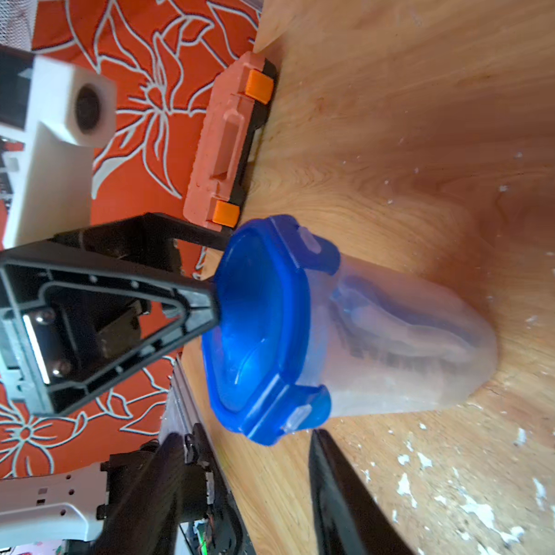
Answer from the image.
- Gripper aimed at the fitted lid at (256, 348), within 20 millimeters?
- Yes
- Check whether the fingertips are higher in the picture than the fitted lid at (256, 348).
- No
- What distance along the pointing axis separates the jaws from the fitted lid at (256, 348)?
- 3.4 centimeters
